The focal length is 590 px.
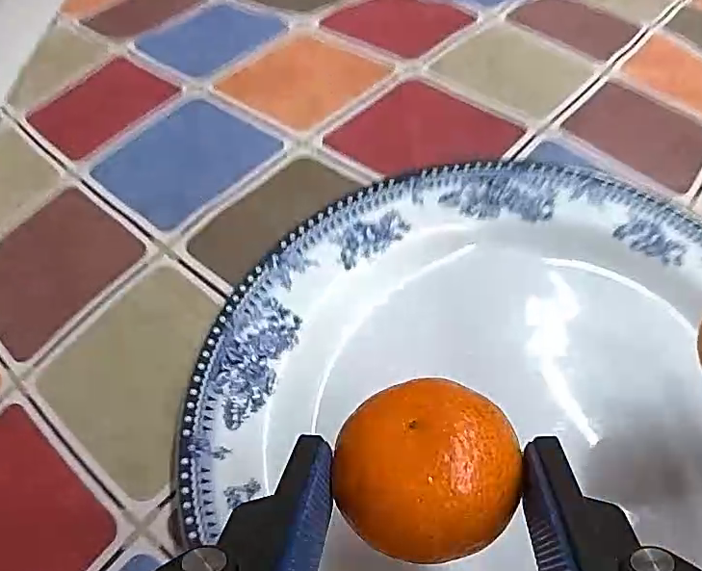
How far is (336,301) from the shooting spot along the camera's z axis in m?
0.19

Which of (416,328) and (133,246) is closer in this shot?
(416,328)

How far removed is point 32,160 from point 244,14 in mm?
152

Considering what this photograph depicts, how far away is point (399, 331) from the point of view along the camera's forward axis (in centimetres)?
19.0

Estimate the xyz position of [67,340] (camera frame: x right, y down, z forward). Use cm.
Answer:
(-10.4, 1.9, 19.9)

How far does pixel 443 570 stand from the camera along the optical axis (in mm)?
146

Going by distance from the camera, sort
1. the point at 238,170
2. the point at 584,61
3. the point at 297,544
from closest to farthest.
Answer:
the point at 297,544 < the point at 238,170 < the point at 584,61

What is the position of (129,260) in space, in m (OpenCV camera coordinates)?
(-0.086, -0.010, 0.219)

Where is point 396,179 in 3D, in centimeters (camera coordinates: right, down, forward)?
(1.6, -3.9, 21.8)

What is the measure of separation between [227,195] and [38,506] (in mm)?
139

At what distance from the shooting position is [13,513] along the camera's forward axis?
6.34 inches

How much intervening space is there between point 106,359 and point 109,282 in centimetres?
3.3

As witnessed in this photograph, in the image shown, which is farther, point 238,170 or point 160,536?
point 238,170

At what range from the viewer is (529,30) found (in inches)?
12.20

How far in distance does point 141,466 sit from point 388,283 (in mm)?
101

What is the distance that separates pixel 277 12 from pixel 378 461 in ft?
0.99

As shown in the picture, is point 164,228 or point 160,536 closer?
point 160,536

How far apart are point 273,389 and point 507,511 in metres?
0.09

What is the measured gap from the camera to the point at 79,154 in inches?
10.16

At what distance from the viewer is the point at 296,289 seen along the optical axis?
19.4 cm

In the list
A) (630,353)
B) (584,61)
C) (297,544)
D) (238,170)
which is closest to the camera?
(297,544)

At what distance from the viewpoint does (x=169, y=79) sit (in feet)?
0.95

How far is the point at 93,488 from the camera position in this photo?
0.547 feet
